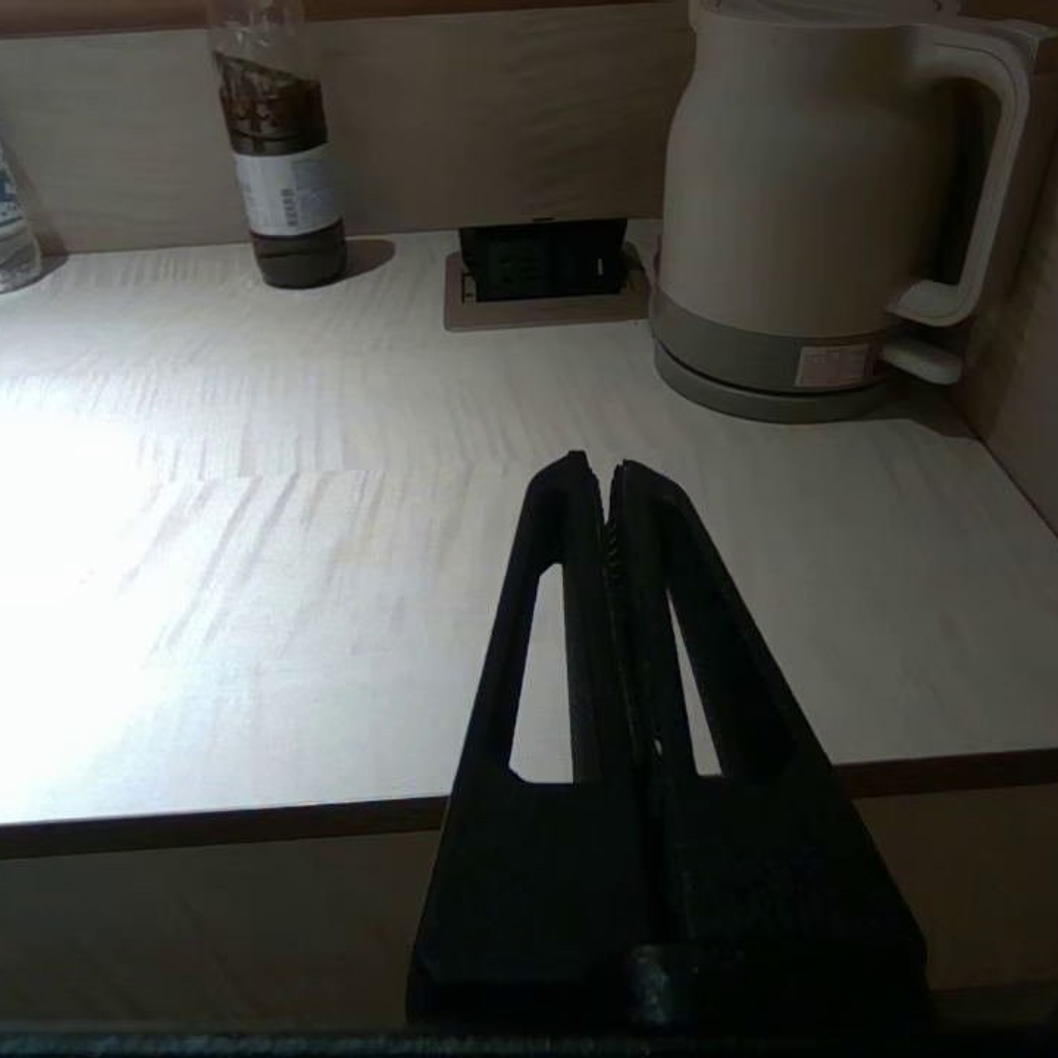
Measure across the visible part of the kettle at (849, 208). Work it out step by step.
Physical span ≈ 17.1 cm
Edge pixels: (664, 188), (1024, 228)
Apparent span = √((1024 - 664)² + (228 - 188)²) = 362 px
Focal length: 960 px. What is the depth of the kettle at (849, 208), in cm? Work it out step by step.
Distance from the camera = focal length · physical span / apparent span = 960 · 17.1 / 362 = 45.3 cm
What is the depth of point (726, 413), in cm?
50.4
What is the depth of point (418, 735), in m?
0.347
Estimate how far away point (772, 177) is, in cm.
43.0
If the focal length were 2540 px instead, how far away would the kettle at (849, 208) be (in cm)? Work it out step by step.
Distance from the camera = focal length · physical span / apparent span = 2540 · 17.1 / 362 = 120.0 cm
